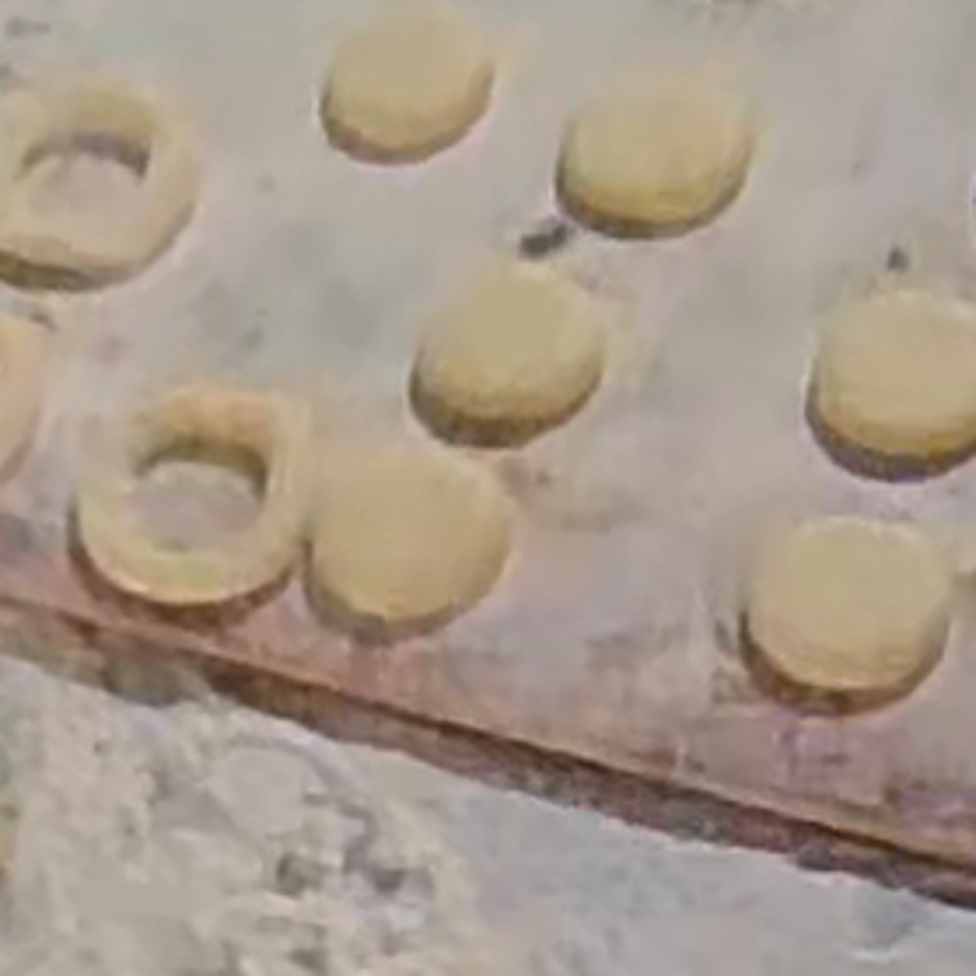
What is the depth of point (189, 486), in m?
0.652
